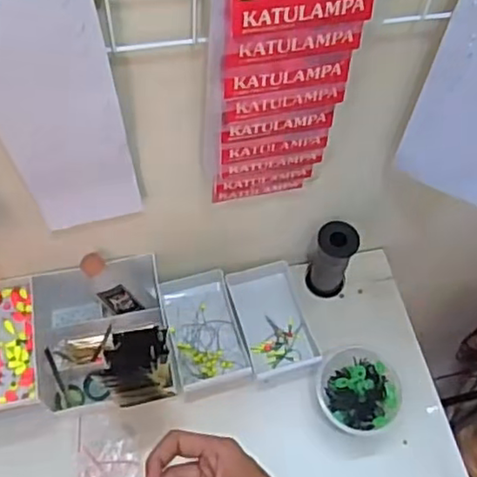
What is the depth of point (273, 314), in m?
0.783
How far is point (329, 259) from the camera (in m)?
0.767
